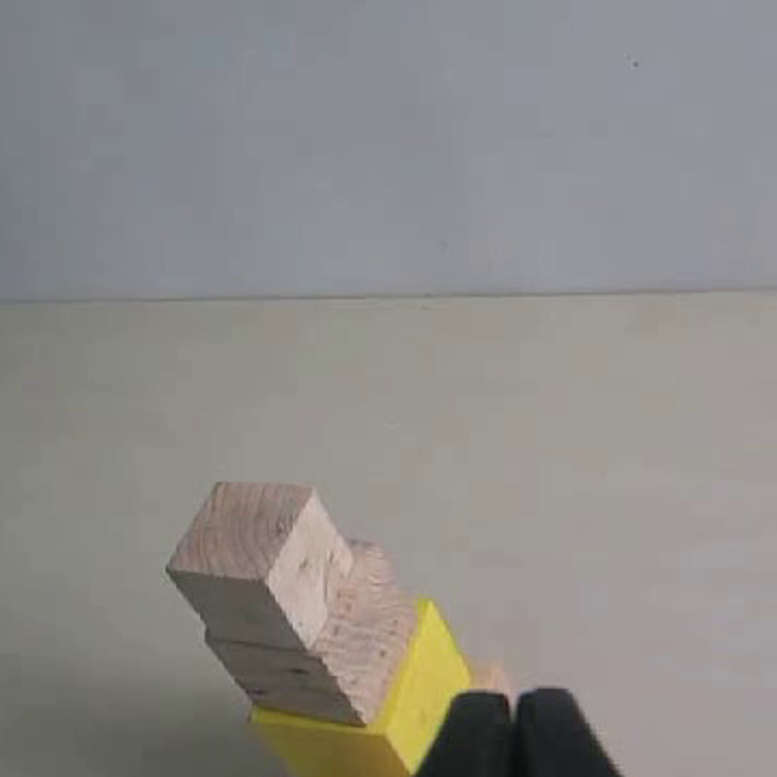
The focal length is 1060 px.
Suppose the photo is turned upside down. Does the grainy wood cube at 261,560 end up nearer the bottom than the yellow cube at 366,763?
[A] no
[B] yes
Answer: B
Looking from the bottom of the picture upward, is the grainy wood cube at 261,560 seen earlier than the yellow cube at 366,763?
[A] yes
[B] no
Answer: B
